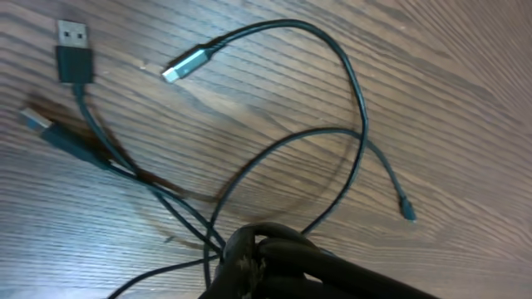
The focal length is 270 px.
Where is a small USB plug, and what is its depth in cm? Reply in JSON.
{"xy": [72, 51], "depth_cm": 13.8}
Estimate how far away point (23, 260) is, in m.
0.167
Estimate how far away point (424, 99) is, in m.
0.263
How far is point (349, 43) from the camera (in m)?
0.210
